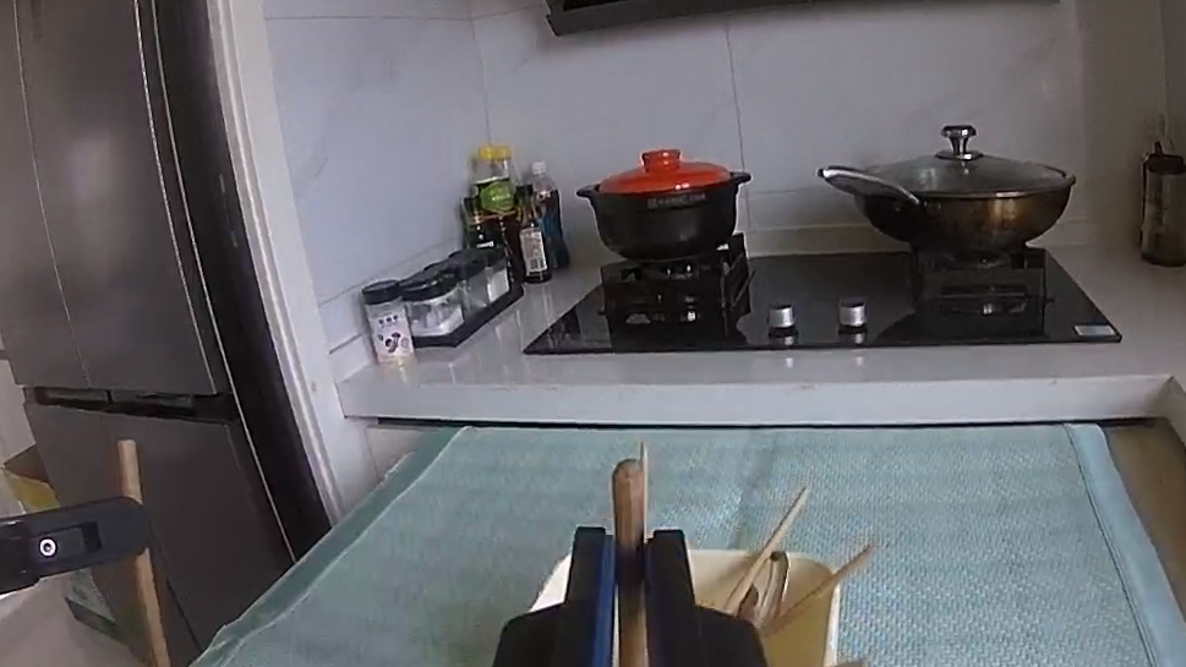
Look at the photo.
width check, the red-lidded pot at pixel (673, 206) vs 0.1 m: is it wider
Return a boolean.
true

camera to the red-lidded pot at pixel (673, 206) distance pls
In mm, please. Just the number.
1012

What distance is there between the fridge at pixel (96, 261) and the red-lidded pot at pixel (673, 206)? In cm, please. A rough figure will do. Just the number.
94

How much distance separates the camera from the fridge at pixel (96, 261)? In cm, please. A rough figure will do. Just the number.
101

